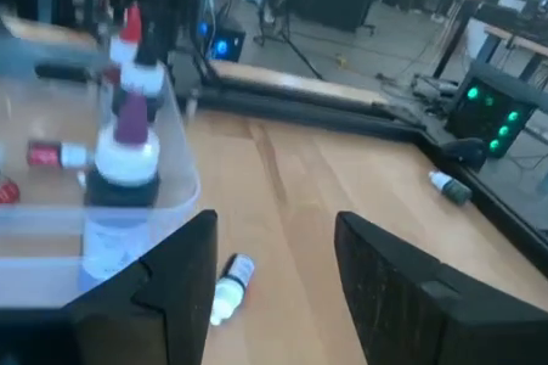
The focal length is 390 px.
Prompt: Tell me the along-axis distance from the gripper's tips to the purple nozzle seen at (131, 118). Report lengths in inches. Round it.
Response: 3 in

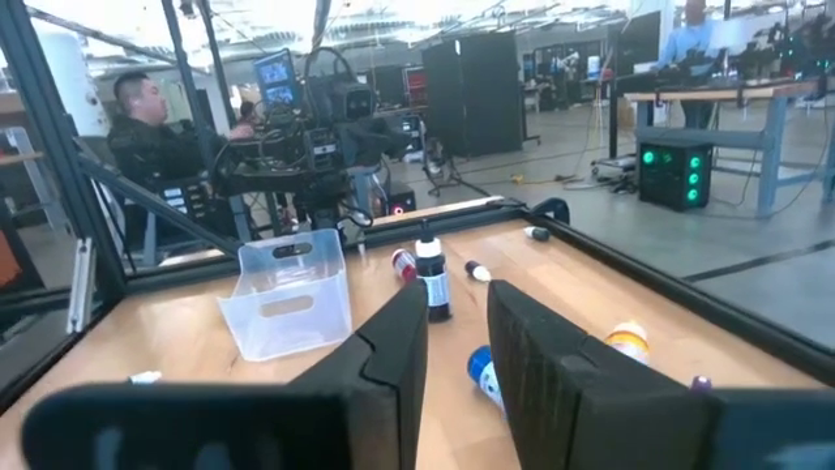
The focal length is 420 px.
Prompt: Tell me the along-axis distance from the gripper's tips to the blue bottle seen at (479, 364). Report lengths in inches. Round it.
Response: 8 in

